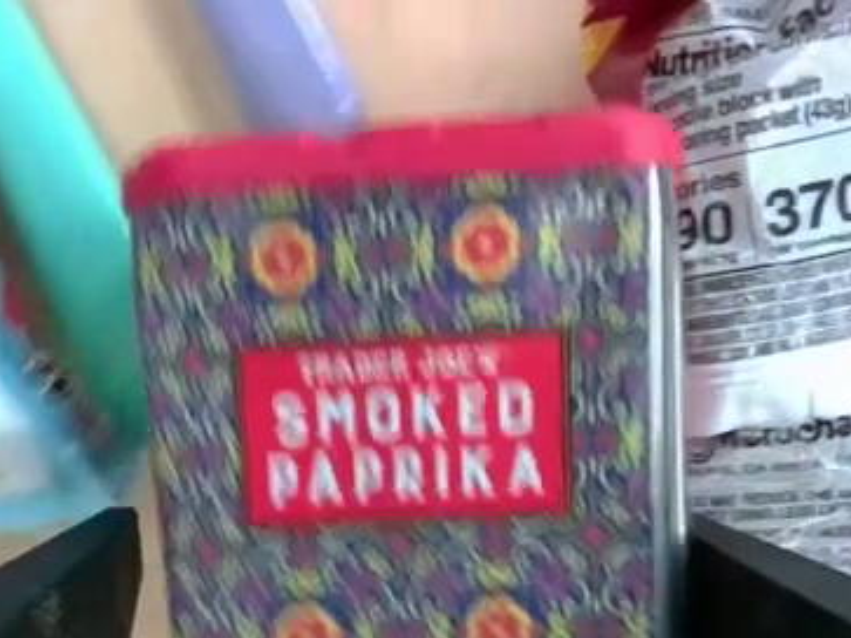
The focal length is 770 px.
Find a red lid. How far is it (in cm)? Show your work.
Location: (624, 139)
Edge pixels: (128, 176), (675, 135)
Apparent span = √((675 − 128)² + (176 − 135)²) = 549 px
True span ≈ 5.8 cm
Depth = focal length × true span ÷ apparent span = 770 × 5.8 ÷ 549 = 8.1 cm
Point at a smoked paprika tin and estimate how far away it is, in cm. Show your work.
Location: (411, 280)
Edge pixels: (156, 476), (679, 457)
Apparent span = √((679 − 156)² + (476 − 457)²) = 523 px
True span ≈ 5.7 cm
Depth = focal length × true span ÷ apparent span = 770 × 5.7 ÷ 523 = 8.4 cm
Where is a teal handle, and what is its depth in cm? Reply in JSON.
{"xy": [45, 155], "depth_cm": 12.2}
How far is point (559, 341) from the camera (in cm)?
8.0
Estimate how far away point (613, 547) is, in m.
0.082
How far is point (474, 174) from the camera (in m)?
0.079
